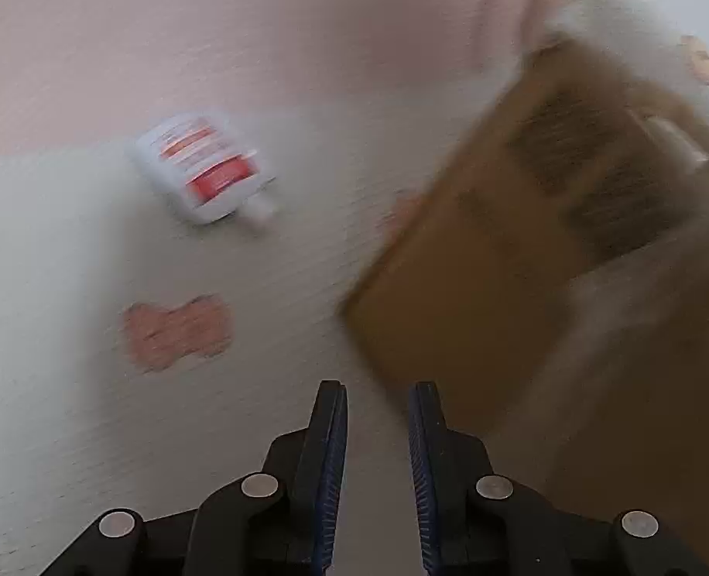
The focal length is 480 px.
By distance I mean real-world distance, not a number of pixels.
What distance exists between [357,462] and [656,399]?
0.145 m

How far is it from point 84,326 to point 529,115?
208 mm

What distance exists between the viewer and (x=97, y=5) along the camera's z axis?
240 millimetres

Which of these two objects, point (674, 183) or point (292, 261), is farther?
point (292, 261)

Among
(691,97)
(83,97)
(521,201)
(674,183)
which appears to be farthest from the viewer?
(691,97)

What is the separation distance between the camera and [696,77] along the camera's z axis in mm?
301

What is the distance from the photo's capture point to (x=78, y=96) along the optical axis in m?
0.249

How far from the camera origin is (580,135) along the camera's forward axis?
13.6 centimetres

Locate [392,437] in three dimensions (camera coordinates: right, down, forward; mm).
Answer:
(19, 79, 242)

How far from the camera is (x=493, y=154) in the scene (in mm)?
163

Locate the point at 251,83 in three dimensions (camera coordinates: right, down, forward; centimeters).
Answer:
(-7.9, -15.1, 32.6)

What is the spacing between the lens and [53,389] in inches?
6.98

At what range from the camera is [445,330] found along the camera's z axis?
20.5cm

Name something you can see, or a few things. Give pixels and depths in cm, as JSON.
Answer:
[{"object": "white-and-red spout pouch", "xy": [203, 177], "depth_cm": 26.5}]

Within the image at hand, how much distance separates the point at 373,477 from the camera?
0.225 meters

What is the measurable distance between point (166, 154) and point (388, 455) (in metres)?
0.211

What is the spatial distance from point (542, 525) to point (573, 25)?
0.445m

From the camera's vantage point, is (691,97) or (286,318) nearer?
(286,318)
